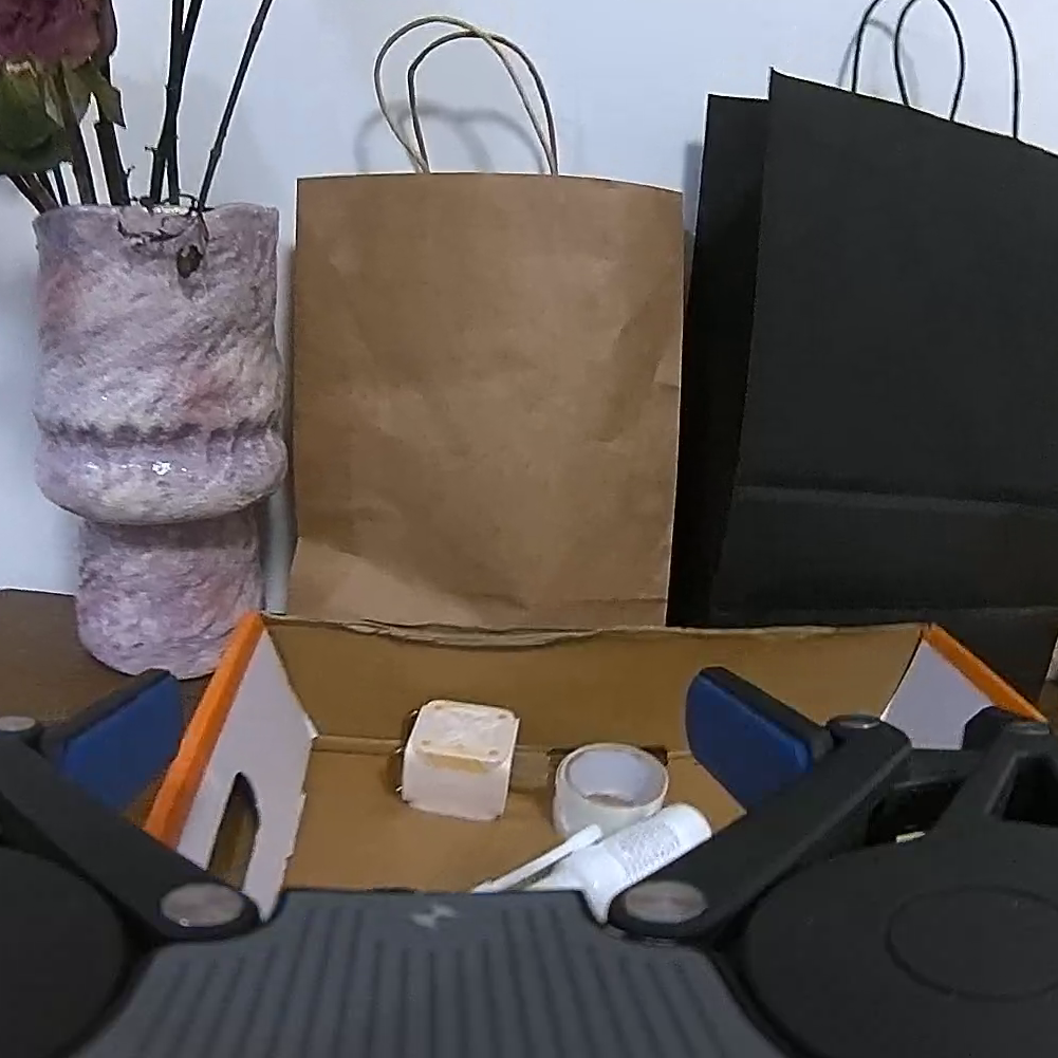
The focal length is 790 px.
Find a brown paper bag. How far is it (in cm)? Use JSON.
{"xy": [484, 400], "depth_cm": 39.2}
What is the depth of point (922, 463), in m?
0.350
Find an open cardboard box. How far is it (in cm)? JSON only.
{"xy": [590, 674], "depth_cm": 33.6}
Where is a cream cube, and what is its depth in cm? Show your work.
Pixel: (458, 761)
Endpoints: (402, 751), (512, 768)
Apparent size = sqrt((512 - 402)^2 + (768 - 751)^2) = 111 px
True size: about 4.4 cm
Depth = focal length * true size / apparent size = 790 * 4.4 / 111 = 31.3 cm
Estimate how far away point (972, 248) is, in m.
0.321
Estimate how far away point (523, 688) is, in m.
0.338
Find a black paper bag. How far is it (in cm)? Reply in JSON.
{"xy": [896, 389], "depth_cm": 34.1}
